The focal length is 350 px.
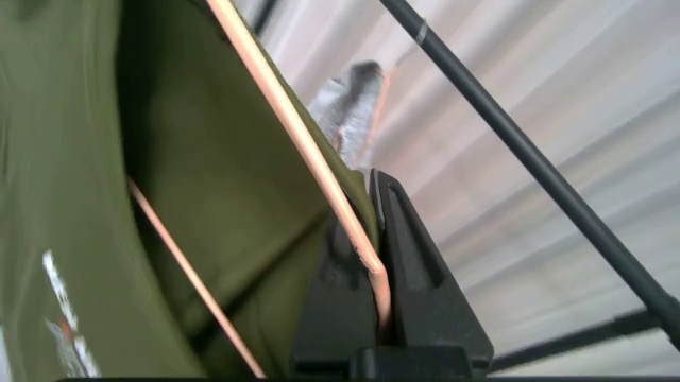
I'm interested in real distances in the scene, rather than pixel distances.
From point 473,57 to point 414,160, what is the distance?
0.366 m

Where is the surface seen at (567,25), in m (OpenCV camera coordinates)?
(0.565, -0.396, 0.819)

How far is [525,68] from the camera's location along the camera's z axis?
2.936ft

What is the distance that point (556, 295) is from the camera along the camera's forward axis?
1015mm

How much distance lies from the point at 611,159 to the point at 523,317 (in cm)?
56.2

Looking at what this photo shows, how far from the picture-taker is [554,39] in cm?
84.3

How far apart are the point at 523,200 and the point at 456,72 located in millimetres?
707

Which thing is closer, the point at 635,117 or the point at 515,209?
the point at 635,117

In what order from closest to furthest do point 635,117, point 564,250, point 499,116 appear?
point 499,116 → point 635,117 → point 564,250

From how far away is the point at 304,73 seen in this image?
139.7cm

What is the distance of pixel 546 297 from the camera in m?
1.036

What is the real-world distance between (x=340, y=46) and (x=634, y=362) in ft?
4.386

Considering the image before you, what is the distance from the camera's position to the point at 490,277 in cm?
112.8

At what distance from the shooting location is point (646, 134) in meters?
0.786

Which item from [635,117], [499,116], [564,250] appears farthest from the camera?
[564,250]

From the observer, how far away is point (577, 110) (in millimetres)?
849

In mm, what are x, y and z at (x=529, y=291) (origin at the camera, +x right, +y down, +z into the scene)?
(610, 322, 1062)

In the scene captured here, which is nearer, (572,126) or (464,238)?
(572,126)

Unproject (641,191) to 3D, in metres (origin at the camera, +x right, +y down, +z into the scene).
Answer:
(0.747, 0.007, 0.820)

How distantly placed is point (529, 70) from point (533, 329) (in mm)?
800

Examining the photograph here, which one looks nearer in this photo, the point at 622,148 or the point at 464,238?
the point at 622,148

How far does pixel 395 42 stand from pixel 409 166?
41.0 cm

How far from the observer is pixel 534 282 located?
104.6cm
